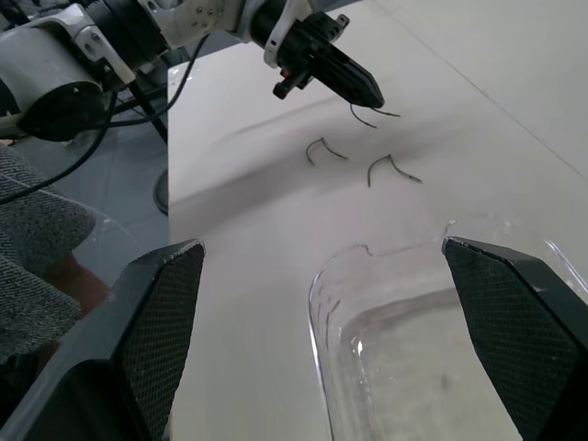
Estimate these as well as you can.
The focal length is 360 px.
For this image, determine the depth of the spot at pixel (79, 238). The depth is 79.7 centimeters.
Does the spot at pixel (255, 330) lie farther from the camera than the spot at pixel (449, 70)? No
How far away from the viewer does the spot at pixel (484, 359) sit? About 8.2 centimeters.
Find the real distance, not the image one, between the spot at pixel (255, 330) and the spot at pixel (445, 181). My estimate is 22.2 centimeters.
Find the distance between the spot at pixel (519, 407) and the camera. Depth: 7.0 centimeters.
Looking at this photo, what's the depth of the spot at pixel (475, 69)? I'd estimate 43.9 centimeters.
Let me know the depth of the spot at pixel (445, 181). Around 34.2 centimeters.
